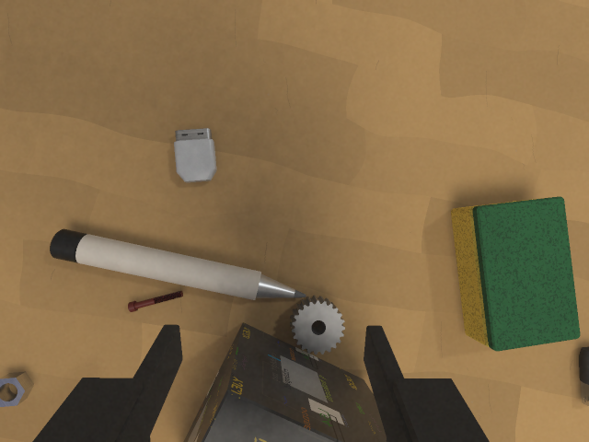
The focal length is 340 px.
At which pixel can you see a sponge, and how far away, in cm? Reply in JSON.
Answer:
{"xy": [515, 273], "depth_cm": 20.1}

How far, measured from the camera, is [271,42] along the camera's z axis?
8.72 inches

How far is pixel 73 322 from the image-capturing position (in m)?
0.209

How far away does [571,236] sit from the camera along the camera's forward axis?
0.237 meters

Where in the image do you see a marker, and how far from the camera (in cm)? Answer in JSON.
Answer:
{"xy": [167, 266], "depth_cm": 19.7}

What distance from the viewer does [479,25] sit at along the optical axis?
0.234 meters

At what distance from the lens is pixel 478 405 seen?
0.754 ft

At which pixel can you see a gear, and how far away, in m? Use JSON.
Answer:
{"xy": [320, 332], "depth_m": 0.208}

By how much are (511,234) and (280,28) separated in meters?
0.191

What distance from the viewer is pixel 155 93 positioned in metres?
0.215

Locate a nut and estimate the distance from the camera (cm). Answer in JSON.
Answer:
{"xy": [21, 387], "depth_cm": 19.8}

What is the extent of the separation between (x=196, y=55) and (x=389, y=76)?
0.414ft

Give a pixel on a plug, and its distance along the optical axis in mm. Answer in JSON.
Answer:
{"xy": [195, 155], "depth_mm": 207}

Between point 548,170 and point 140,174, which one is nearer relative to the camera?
point 140,174

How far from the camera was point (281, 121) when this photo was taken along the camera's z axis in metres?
0.221

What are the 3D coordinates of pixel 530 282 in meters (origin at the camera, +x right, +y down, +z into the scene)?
(0.139, 0.036, 0.201)

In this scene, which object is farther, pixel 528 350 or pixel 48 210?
pixel 528 350

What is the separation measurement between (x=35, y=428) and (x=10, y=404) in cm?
2.2

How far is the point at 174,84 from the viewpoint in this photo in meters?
0.216

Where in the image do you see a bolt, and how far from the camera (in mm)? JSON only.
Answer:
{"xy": [152, 301], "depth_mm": 208}

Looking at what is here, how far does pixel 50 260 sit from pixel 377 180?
0.689 feet

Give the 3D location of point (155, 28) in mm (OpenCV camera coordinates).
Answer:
(-88, -121, 215)
